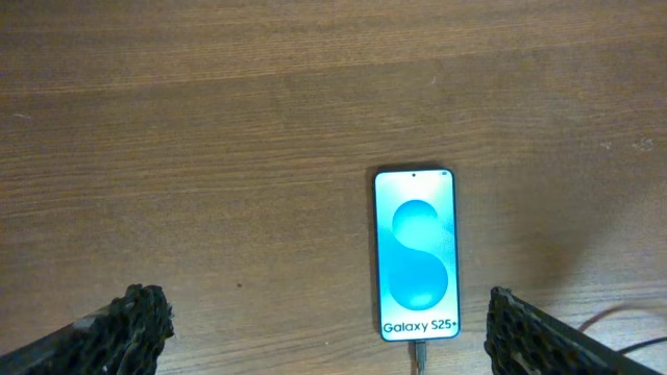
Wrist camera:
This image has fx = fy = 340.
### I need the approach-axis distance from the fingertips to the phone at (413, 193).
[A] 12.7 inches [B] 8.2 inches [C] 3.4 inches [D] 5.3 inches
B

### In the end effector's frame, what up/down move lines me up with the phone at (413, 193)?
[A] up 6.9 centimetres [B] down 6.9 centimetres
B

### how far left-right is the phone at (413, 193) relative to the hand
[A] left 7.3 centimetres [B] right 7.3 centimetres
B

